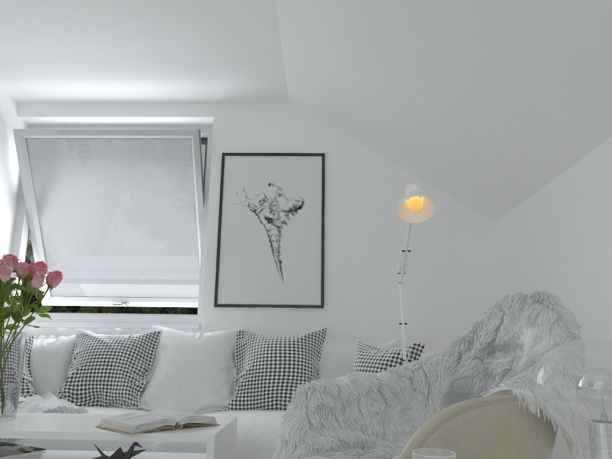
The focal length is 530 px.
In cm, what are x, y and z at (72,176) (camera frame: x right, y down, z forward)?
(-166, -38, 378)

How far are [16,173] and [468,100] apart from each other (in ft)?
10.4

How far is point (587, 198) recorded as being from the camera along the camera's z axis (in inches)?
91.3

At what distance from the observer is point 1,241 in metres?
3.65

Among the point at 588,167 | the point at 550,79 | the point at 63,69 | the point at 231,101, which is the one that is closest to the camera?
the point at 550,79

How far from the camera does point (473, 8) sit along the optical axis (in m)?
1.94

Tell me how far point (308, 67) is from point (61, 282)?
2489 mm

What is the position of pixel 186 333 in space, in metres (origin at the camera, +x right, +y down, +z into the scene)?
(-0.70, 0.61, 3.09)

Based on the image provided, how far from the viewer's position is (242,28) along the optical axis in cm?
291

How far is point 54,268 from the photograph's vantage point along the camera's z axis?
13.1 feet

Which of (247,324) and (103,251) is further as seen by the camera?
(103,251)

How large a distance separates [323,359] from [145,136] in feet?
6.41

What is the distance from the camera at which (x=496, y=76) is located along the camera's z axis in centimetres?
220

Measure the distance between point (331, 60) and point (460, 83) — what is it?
30.8 inches

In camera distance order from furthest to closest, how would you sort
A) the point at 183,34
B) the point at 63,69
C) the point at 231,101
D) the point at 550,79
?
the point at 231,101, the point at 63,69, the point at 183,34, the point at 550,79

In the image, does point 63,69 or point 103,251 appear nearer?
point 63,69

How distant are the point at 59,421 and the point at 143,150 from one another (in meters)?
2.23

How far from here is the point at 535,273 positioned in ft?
9.44

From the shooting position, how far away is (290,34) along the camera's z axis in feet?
9.52

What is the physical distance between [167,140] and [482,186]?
83.3 inches

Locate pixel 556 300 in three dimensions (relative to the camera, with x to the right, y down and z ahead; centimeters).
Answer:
(77, 22, 162)

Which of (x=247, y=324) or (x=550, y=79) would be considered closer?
(x=550, y=79)

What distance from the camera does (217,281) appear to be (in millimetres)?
3515
